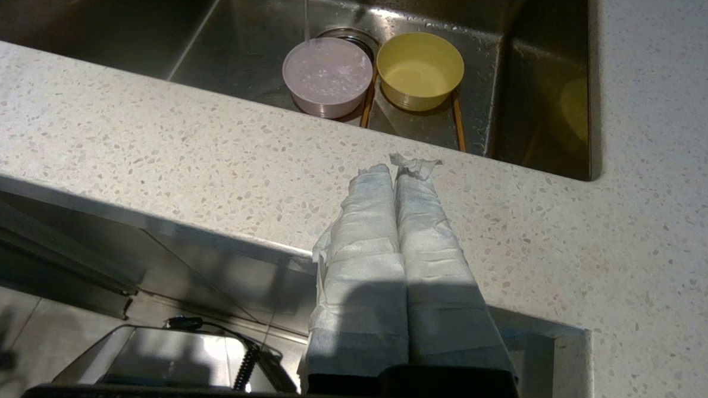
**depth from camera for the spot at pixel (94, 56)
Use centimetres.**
44.2 centimetres

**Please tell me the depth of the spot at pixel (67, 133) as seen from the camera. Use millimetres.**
259 millimetres

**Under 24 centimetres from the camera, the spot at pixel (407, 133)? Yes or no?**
no

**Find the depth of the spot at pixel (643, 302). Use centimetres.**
21.2 centimetres

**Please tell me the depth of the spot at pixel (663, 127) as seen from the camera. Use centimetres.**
27.0 centimetres

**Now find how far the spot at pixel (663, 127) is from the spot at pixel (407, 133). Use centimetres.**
30.5 centimetres

